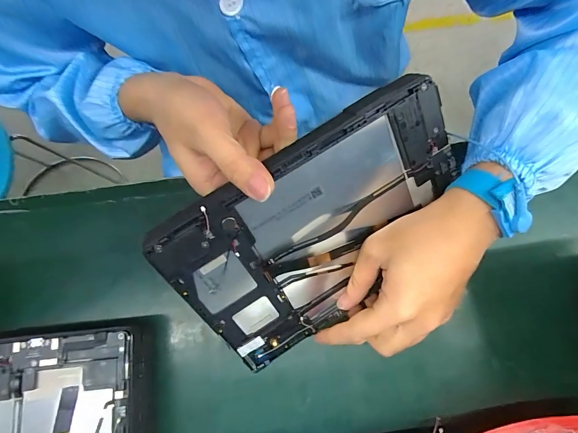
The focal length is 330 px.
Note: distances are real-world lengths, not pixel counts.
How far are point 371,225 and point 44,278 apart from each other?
0.319 metres

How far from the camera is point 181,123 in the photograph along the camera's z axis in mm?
233

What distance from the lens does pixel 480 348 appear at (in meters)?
0.312

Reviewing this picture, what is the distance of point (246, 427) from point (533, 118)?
0.343m

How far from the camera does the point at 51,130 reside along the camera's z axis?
1.166 feet

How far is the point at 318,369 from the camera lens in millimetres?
311

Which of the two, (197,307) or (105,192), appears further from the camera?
(105,192)

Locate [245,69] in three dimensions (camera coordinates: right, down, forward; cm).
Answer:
(-4.0, -14.0, 31.6)

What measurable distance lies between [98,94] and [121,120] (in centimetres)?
2.7

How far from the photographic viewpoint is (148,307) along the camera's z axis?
33.1cm

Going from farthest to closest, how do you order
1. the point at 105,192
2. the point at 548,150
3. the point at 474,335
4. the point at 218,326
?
the point at 105,192
the point at 474,335
the point at 218,326
the point at 548,150

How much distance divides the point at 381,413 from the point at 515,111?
0.276 m

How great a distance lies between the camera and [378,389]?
303mm

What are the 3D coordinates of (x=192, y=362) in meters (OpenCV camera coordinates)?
(-0.090, 0.138, 0.316)

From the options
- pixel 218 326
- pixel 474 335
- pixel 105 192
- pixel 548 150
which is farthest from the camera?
pixel 105 192

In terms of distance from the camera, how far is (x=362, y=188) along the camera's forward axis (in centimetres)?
26.0

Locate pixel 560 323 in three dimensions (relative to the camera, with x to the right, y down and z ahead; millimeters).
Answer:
(263, 103, 305)

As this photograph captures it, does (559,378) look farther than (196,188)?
Yes

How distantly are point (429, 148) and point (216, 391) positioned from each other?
0.288m

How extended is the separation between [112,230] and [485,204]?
343 millimetres

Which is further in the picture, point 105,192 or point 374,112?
point 105,192

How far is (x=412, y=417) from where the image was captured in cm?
29.5

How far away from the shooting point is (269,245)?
253mm
